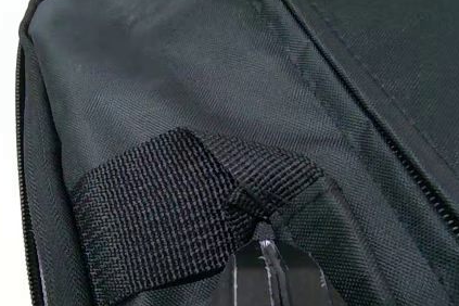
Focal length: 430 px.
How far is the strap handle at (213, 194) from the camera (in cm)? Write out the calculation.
True size ~ 6.6 cm
Edges: (81, 240), (310, 161)
Size in the image = sqrt((310 - 81)**2 + (240 - 161)**2) = 242 px
Distance = focal length * true size / size in the image = 430 * 6.6 / 242 = 11.7 cm
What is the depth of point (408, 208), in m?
0.098
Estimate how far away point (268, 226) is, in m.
0.105
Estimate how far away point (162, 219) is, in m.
0.109
